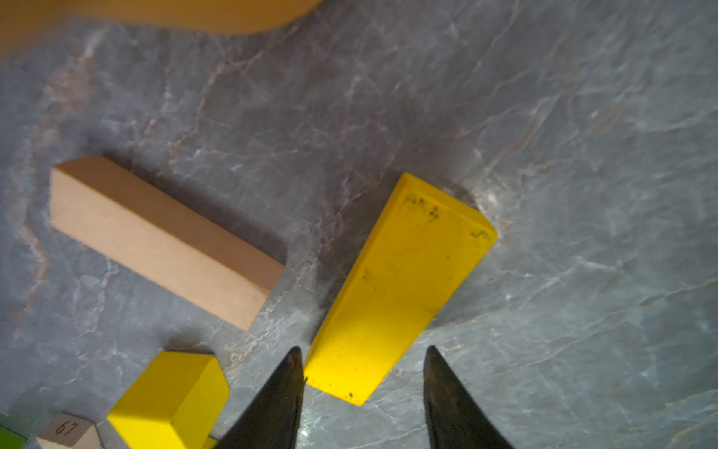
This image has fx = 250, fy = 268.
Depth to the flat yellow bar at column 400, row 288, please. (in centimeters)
8.1cm
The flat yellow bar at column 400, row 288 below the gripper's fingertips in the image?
No
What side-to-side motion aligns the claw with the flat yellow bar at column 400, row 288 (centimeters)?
Right by 1.2cm
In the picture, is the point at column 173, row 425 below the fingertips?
Yes
